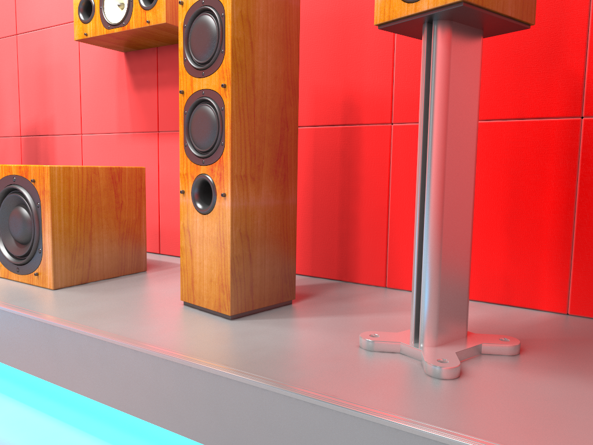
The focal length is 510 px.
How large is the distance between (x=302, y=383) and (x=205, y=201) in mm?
581

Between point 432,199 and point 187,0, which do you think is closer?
point 432,199

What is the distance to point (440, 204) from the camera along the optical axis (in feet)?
3.19

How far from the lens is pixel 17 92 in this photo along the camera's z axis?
8.50 ft

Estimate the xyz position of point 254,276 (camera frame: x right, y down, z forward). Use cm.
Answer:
(-10, 13, 127)

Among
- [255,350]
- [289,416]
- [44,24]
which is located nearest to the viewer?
[289,416]

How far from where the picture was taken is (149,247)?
2153 mm

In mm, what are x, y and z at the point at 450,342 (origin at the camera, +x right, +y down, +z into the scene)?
(308, 240, 1026)

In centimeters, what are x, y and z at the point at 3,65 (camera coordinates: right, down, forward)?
(-150, -80, 264)

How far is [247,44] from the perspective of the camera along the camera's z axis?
3.91 ft

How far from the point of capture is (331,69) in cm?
163

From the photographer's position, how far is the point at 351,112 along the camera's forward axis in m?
1.60

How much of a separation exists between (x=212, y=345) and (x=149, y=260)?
40.2 inches

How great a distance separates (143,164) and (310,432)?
1.57 m

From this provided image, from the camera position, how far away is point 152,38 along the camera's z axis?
6.22ft

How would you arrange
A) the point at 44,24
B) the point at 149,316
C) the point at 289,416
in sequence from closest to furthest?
1. the point at 289,416
2. the point at 149,316
3. the point at 44,24

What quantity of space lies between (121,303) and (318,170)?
734mm

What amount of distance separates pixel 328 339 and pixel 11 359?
82cm

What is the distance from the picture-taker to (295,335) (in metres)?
1.12

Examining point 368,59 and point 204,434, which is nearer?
point 204,434

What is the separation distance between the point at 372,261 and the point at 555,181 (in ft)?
1.85

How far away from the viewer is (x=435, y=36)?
0.94 meters

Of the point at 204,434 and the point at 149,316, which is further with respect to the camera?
the point at 149,316
